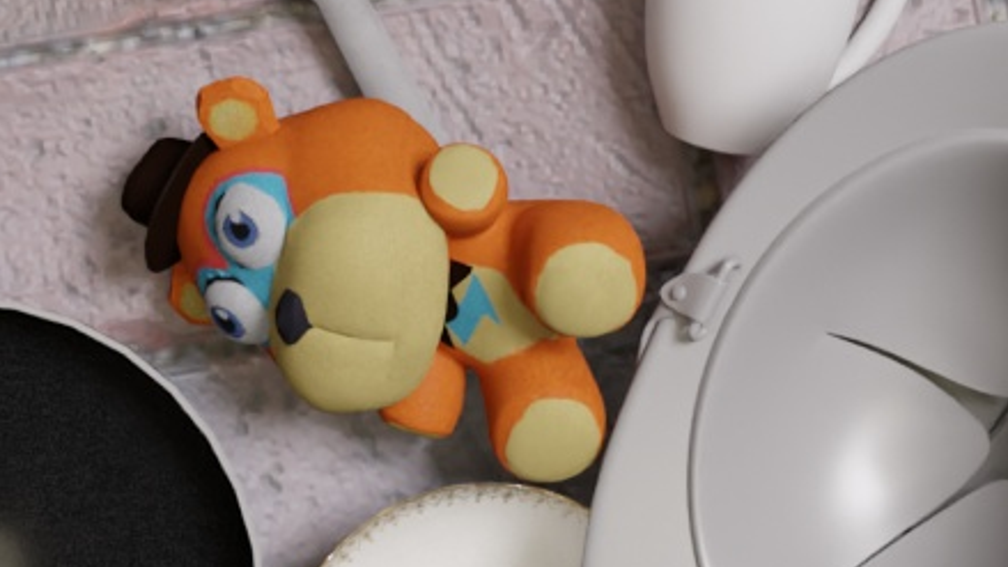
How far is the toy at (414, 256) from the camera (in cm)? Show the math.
Edge pixels: (122, 187), (606, 414)
Actual size ≈ 17.5 cm
Apparent size = √((606 − 122)² + (414 − 187)²) = 535 px
Focal length ≈ 2110 px
Depth = focal length × actual size / apparent size = 2110 × 17.5 / 535 = 69.0 cm
